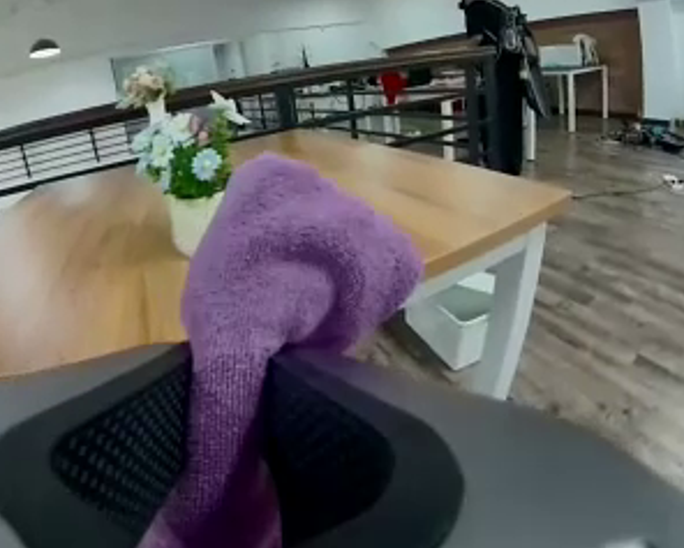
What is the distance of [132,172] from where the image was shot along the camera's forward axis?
0.889 meters

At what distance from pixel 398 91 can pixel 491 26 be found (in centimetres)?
83.2

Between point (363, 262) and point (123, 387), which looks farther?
point (363, 262)

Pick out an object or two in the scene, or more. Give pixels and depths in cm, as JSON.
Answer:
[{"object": "plant", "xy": [183, 163], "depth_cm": 34.9}, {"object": "cloth", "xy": [262, 329], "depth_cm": 10.3}]

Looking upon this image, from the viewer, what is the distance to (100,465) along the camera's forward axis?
0.064 meters

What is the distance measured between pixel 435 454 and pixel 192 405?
7.0 centimetres

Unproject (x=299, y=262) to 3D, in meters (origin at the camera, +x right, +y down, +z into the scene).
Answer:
(-0.013, -0.003, 0.108)

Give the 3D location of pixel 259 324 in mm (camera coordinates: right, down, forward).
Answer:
(-23, 15, 102)

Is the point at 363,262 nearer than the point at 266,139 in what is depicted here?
Yes

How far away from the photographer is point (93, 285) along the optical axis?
1.196 ft

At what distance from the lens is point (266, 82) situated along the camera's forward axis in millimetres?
1195

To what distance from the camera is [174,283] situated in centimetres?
37.3

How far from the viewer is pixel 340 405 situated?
0.083m

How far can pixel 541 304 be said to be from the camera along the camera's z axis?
151.0 centimetres

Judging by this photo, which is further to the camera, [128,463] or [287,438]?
[287,438]

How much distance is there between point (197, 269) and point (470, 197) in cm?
50.1

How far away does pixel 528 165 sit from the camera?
304.5 centimetres

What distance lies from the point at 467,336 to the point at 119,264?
3.410 ft
